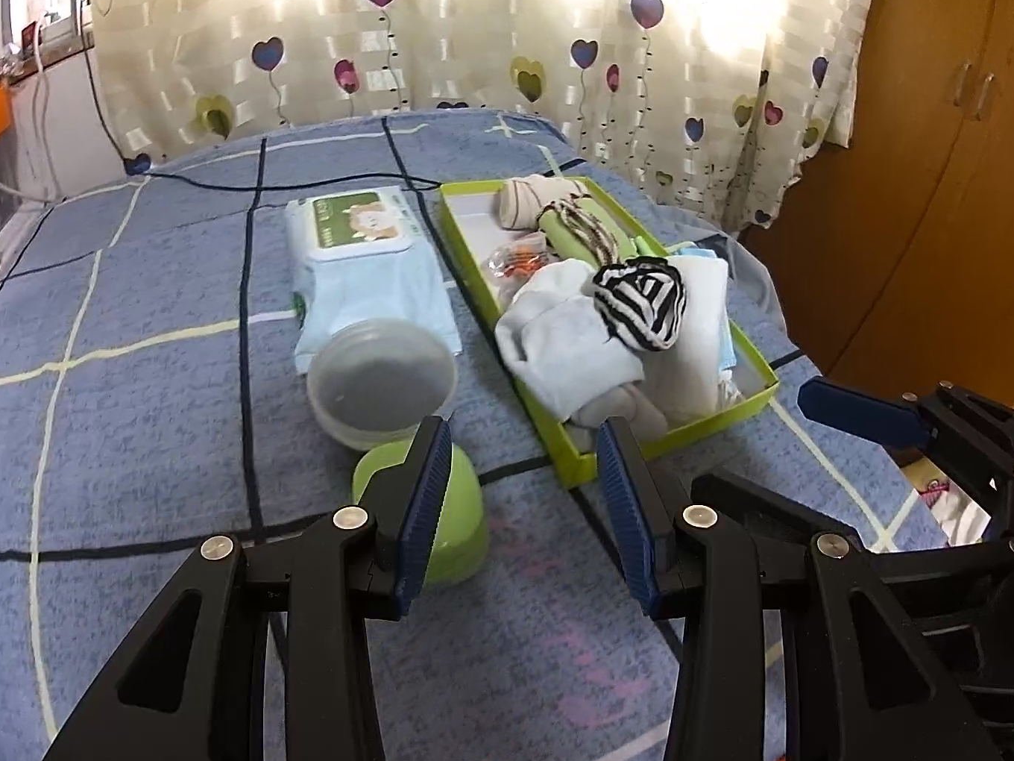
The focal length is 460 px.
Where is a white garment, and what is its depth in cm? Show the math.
Pixel: (553, 339)
Endpoints: (508, 368), (601, 319)
Size in the image = √((601 − 508)² + (368 − 319)²) = 105 px
Real size ≈ 5.4 cm
Depth = focal length × real size / size in the image = 460 × 5.4 / 105 = 23.7 cm
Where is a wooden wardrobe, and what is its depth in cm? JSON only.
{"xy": [877, 242], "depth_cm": 73.2}
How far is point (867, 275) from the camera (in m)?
0.77
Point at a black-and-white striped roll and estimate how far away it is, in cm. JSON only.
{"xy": [640, 295], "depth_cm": 24.2}
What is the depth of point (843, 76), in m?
0.66
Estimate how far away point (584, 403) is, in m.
0.21
